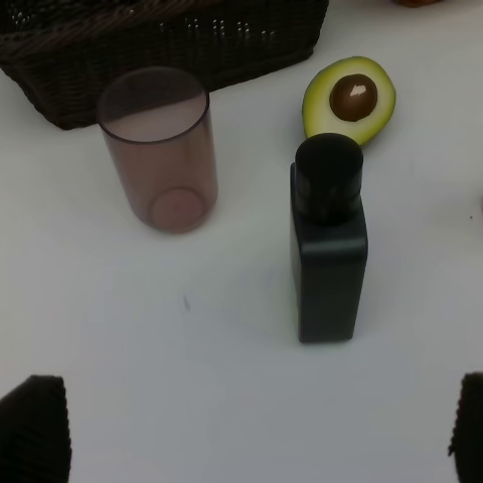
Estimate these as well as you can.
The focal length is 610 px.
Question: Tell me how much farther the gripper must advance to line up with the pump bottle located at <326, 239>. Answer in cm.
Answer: Something like 16.4 cm.

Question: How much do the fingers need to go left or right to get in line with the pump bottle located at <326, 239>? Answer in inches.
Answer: Around 1.4 in to the right.

